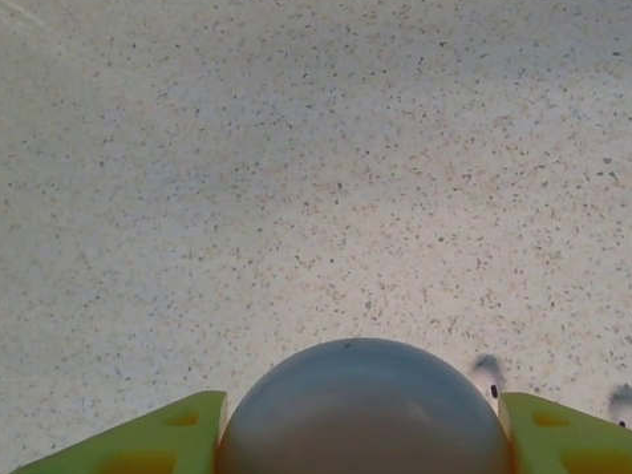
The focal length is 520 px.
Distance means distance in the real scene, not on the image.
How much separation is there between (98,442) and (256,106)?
0.35m

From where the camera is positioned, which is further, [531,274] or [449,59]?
[449,59]

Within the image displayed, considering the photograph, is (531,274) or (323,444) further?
(531,274)

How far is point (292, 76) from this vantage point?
0.39 meters

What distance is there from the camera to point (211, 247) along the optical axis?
0.39 meters

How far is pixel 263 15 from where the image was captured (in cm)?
41.0

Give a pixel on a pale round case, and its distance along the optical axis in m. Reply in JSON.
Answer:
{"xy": [364, 472], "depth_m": 0.073}

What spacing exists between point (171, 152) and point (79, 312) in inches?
5.73

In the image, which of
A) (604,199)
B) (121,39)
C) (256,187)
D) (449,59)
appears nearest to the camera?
(604,199)

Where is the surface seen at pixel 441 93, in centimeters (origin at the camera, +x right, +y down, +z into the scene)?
(8.5, -9.7, 34.4)

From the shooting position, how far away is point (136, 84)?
0.45m

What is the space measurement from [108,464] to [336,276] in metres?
0.28

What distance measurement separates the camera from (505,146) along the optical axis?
32.2 cm

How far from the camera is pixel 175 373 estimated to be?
14.98 inches

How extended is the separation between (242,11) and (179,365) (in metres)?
0.28

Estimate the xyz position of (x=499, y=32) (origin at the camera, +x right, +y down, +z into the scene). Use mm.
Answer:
(123, -137, 336)

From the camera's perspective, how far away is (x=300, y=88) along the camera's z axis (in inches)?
15.16

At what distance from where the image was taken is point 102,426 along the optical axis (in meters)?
0.40
